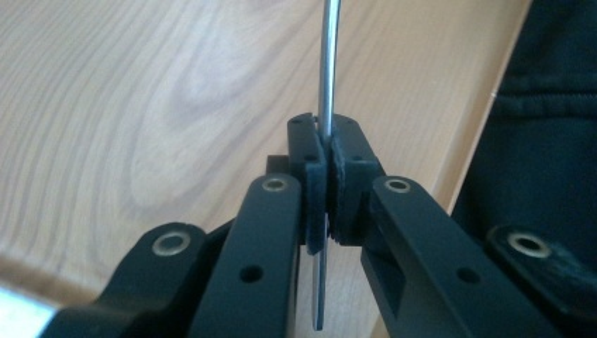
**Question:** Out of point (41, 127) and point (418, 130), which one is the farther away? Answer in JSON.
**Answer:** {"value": "point (418, 130)"}

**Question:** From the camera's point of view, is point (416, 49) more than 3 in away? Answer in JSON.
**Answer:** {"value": true}

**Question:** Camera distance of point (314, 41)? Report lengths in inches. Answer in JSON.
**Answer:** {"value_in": 6.6}

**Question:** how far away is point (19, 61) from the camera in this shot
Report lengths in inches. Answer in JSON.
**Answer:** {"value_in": 5.4}

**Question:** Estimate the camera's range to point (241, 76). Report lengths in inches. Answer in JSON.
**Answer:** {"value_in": 6.2}

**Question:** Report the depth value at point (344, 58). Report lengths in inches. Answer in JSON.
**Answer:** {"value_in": 6.8}

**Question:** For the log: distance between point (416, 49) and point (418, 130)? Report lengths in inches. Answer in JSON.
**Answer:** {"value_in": 1.9}

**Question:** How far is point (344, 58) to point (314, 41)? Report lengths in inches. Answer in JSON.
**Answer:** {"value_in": 0.7}

